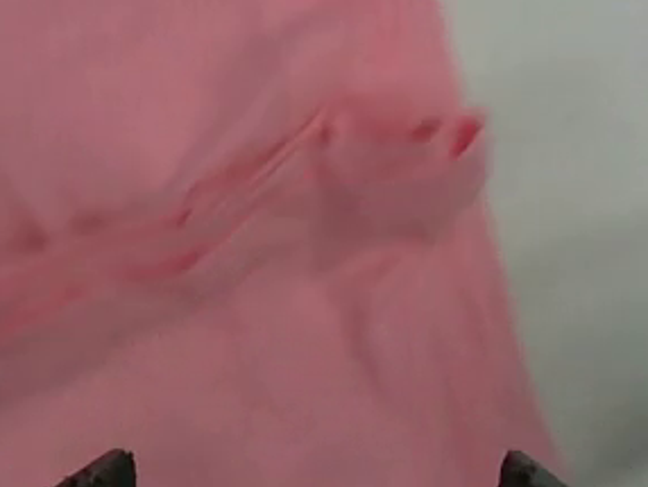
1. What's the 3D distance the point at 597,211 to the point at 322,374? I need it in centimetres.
13.4 centimetres
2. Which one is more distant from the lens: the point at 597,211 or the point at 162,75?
the point at 597,211
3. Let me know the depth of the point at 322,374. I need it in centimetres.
30.9 centimetres
